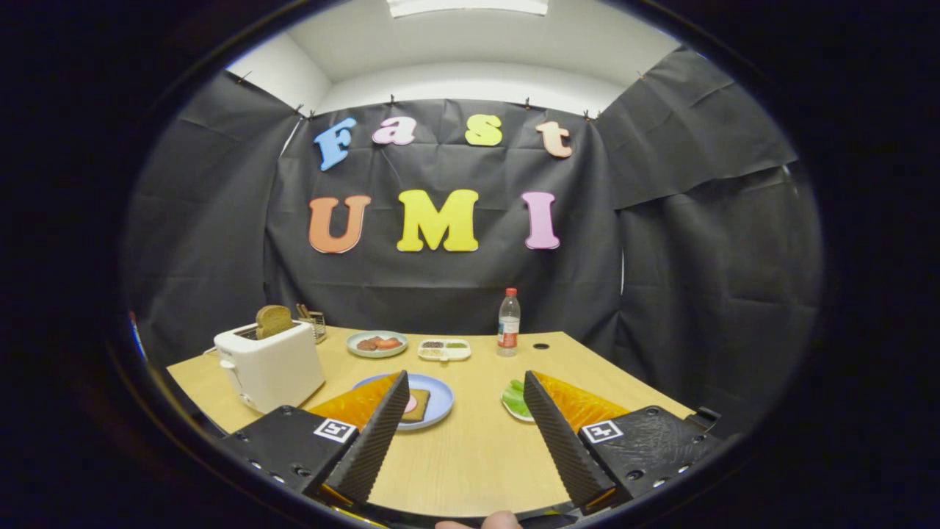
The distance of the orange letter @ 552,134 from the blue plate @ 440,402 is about 54.0 in.
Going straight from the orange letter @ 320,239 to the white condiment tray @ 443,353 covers 33.0 in.
